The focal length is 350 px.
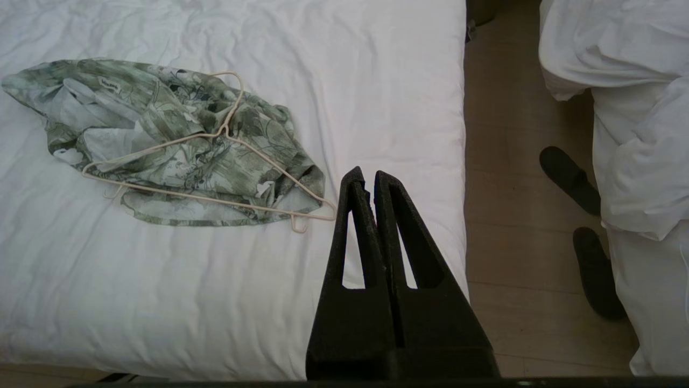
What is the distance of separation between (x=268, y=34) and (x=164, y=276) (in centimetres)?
50.4

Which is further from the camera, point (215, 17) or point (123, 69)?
point (215, 17)

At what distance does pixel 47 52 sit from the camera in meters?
0.694

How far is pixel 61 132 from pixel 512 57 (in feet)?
5.412

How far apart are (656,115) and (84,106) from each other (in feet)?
3.556

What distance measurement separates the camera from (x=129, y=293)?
50.0cm

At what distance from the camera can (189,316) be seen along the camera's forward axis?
49.2 cm

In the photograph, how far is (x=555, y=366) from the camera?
1.054 m

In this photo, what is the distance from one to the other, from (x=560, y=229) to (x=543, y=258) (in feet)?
0.442

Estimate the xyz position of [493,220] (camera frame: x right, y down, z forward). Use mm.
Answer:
(534, 91, 1241)

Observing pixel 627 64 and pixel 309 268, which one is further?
pixel 627 64

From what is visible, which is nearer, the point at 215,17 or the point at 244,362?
the point at 244,362

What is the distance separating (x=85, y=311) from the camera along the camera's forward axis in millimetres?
494

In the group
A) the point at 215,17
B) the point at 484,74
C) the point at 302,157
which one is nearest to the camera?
the point at 302,157

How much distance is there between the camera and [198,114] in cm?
57.1

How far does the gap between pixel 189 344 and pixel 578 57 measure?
1.139 m

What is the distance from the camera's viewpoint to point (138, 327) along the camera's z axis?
0.488 metres

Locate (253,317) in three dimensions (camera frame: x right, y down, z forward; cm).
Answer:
(-12.9, 17.2, 49.0)

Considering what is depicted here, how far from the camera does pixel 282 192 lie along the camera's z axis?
1.825 ft

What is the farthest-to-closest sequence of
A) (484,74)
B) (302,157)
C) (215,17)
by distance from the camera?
(484,74) > (215,17) > (302,157)

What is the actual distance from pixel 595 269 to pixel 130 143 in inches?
52.79

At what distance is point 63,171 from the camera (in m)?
0.579

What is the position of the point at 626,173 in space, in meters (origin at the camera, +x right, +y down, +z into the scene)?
(0.622, -0.047, 0.755)
